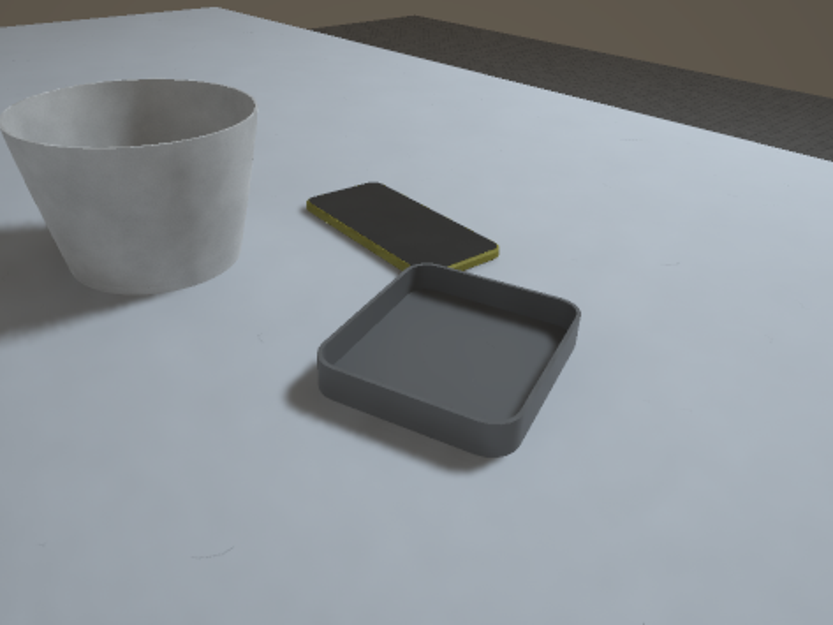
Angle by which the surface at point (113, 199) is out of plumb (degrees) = 11
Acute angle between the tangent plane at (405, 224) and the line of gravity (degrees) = 90
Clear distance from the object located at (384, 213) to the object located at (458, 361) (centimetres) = 0.8
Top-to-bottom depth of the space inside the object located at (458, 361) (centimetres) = 1.8
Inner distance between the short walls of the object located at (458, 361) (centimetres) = 12.1
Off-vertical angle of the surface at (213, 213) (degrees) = 11
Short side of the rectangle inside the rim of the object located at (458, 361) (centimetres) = 10.6
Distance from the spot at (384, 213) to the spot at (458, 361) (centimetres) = 18.7
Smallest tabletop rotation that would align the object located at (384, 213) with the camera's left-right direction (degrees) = 51
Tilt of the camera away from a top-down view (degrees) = 58
